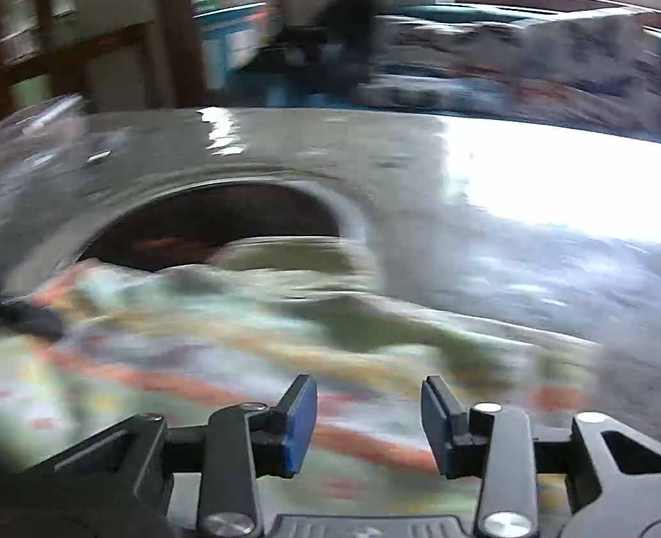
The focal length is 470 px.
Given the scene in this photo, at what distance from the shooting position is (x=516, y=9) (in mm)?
1688

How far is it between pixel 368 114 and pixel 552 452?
53.7 cm

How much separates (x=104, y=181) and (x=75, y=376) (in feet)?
1.10

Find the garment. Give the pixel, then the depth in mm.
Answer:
(215, 328), 231 mm

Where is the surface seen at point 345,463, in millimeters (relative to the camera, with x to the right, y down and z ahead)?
(5, 72, 166)

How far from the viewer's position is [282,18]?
2111mm

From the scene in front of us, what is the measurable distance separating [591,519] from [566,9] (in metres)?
2.30

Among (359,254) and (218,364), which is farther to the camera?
(359,254)

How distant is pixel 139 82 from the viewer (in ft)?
8.60

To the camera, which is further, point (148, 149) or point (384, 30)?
point (384, 30)

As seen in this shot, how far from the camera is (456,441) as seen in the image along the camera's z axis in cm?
8.6

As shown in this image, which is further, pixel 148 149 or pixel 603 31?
pixel 603 31

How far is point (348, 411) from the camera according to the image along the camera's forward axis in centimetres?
18.5

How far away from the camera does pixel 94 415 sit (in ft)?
0.62

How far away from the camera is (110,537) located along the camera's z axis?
0.164 ft

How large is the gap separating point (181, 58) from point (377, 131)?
246.6cm

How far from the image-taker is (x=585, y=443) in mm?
72

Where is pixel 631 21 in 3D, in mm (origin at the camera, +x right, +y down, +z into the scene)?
(1096, -930, 1317)
